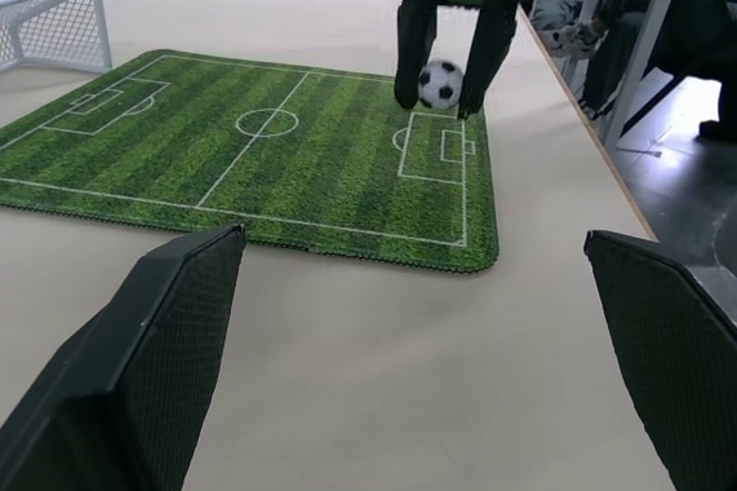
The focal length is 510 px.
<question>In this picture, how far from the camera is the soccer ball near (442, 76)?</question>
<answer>25.2 cm.</answer>
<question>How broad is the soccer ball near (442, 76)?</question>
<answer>2.2 cm.</answer>
